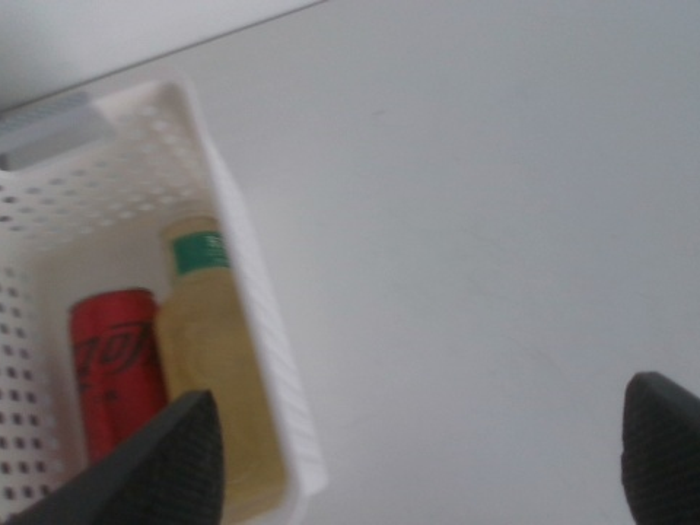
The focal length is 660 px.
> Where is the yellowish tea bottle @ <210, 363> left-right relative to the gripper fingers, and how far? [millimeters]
left by 116
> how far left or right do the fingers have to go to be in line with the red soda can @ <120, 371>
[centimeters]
left by 17.4
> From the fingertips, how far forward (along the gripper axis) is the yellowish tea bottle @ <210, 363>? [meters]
0.231
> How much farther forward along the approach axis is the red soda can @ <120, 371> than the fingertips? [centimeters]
24.2
